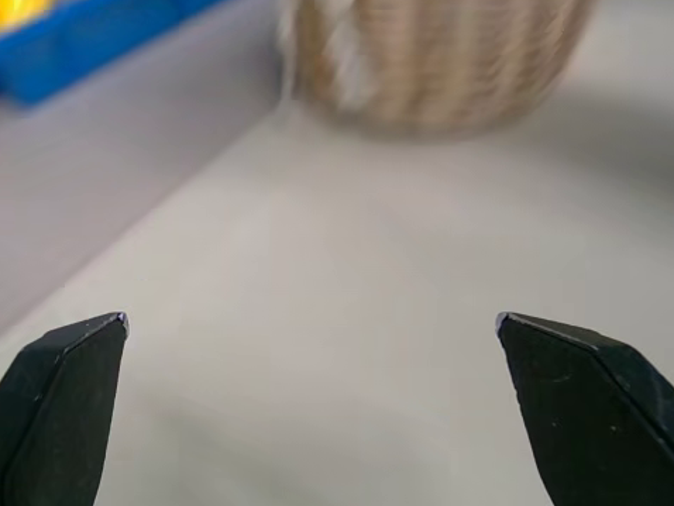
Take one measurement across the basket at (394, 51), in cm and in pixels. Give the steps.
True span ≈ 17.8 cm
Endpoints: (279, 51), (573, 51)
Apparent span = 573 − 279 = 294 px
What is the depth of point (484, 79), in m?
0.313
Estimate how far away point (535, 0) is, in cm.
28.2
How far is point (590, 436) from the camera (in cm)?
7.6
